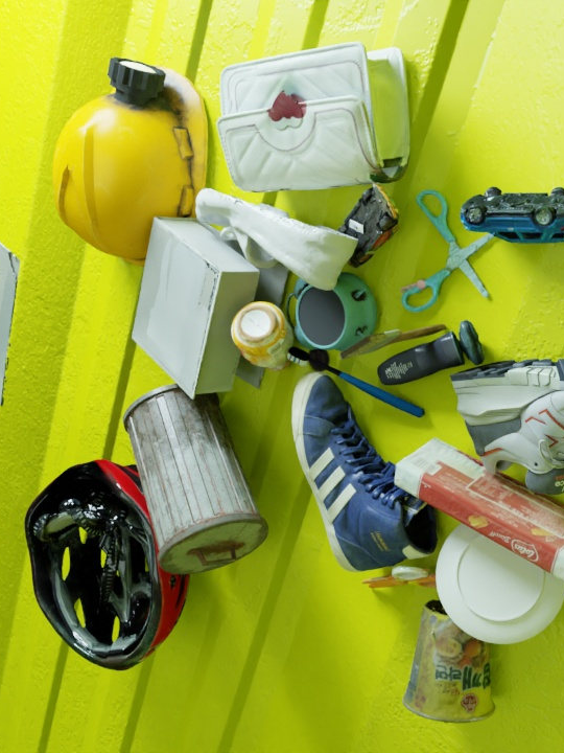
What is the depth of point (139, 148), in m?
1.11
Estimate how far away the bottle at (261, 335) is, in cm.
109.4
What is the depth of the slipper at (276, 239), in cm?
106.3
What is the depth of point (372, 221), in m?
0.99
